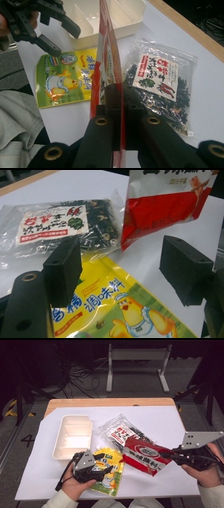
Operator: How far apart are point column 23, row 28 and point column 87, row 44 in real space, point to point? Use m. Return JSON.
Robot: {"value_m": 0.191}
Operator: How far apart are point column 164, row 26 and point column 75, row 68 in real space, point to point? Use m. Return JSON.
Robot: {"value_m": 0.353}
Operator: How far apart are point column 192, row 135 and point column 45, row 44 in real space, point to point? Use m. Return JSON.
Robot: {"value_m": 0.335}
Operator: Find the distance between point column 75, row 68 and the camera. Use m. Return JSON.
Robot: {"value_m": 0.357}
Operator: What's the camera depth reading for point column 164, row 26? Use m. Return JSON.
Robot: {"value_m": 0.525}
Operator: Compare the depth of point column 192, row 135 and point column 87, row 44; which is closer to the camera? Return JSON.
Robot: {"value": "point column 192, row 135"}
